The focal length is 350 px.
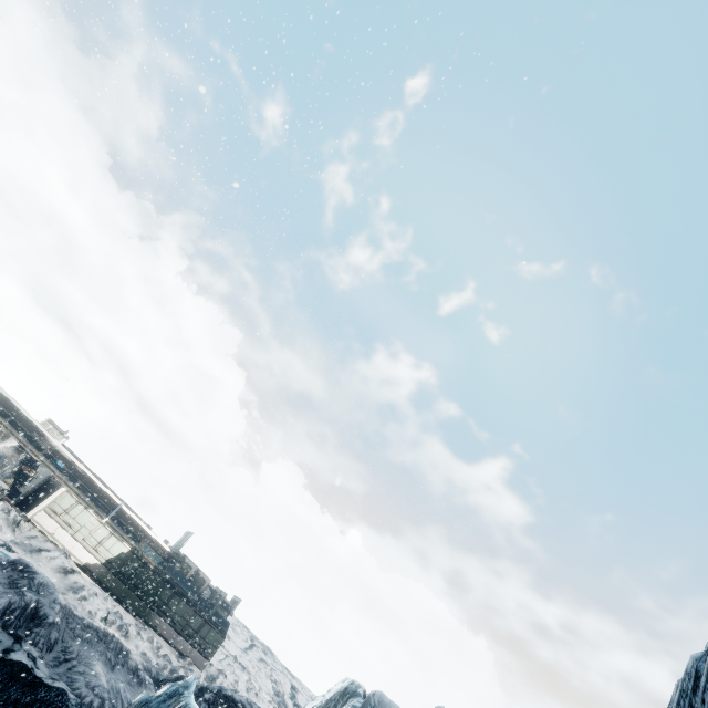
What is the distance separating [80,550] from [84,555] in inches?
21.4

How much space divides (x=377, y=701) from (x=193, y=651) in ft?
104

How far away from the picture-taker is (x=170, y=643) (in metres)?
28.2

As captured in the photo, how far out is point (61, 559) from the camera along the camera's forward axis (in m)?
24.1

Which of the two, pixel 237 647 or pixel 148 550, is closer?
pixel 148 550

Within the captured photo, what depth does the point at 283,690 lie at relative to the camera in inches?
1780

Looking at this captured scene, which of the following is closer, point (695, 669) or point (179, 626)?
point (695, 669)

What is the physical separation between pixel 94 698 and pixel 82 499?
67.1 feet

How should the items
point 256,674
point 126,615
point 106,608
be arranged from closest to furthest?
point 106,608
point 126,615
point 256,674

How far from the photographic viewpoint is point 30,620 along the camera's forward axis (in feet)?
43.6

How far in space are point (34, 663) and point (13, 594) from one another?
2.89 meters

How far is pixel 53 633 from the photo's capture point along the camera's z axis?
13633 mm

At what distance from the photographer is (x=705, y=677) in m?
15.0

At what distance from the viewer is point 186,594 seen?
29422mm

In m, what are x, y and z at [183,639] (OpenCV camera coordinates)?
(-13.86, 23.19, 28.70)

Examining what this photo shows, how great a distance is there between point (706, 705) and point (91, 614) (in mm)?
31462

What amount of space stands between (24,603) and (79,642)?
2799 millimetres

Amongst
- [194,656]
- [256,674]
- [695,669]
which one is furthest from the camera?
[256,674]

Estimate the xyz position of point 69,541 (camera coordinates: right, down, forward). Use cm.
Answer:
(-2164, 1424, 2689)

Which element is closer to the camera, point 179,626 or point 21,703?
point 21,703

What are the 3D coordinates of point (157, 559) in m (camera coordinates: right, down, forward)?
(-16.76, 17.52, 30.22)

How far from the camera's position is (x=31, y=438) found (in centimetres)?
3259

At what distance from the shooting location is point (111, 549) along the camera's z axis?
28062 millimetres
